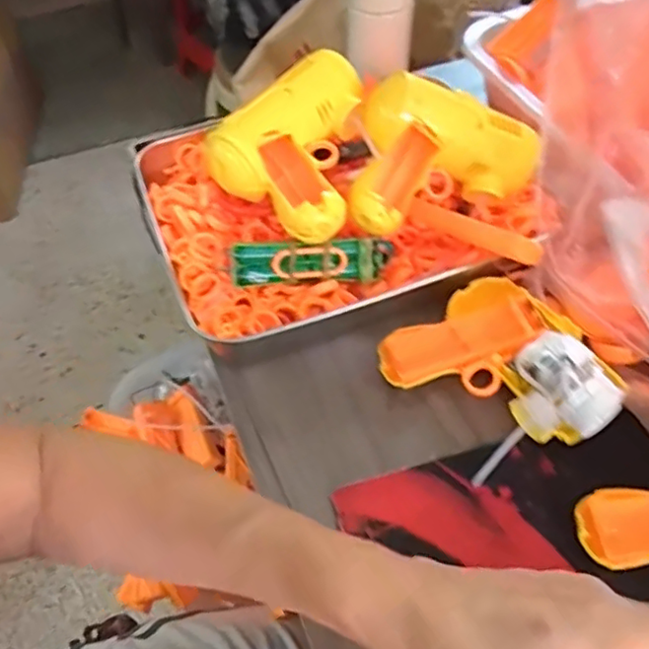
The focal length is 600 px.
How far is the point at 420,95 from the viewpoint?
1.399 feet

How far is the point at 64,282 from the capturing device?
1480 millimetres

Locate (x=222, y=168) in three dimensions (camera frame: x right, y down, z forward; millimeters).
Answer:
(-74, -114, 440)

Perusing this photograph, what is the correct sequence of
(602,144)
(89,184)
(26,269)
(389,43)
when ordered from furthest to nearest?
(89,184), (26,269), (389,43), (602,144)

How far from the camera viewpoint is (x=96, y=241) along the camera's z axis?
60.84 inches

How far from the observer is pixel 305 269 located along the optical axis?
44.4 centimetres

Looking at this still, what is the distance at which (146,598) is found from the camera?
0.529m

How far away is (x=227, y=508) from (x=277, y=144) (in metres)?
0.277

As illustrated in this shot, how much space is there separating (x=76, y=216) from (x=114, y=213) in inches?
3.82

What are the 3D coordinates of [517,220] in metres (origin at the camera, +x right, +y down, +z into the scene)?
(0.150, -0.081, 0.471)

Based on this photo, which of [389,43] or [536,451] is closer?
[536,451]

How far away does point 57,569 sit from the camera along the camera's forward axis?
1027 millimetres

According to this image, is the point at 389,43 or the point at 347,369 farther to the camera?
the point at 389,43

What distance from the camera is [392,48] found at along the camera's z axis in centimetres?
57.0

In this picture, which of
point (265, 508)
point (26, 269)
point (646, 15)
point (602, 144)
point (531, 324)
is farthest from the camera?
point (26, 269)

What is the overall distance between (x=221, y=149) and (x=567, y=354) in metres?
0.280

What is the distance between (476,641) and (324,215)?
28.3 centimetres

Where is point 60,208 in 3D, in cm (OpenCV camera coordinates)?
(-69.0, -30.3, 158.1)

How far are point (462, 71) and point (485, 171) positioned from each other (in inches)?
11.35

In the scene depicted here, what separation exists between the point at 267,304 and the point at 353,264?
7.0 cm

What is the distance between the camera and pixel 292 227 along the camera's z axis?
423mm

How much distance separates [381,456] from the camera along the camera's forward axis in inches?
16.04
